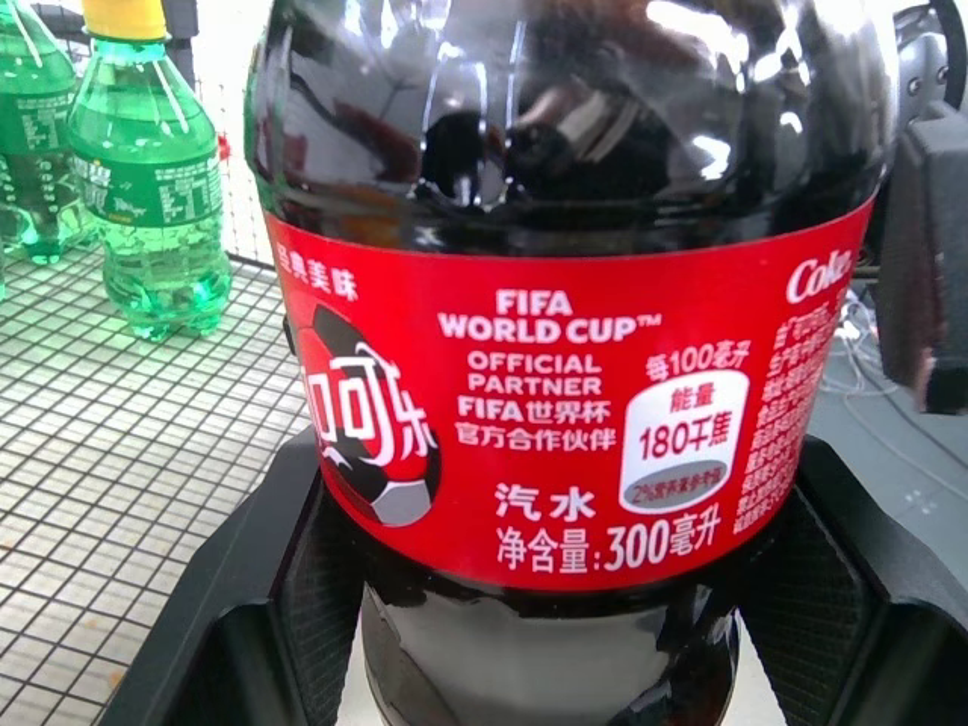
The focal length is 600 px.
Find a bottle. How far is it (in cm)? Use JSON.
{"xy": [602, 502], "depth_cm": 5.4}
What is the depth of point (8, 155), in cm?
30.0
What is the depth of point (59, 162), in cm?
31.6
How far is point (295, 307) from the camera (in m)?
0.061
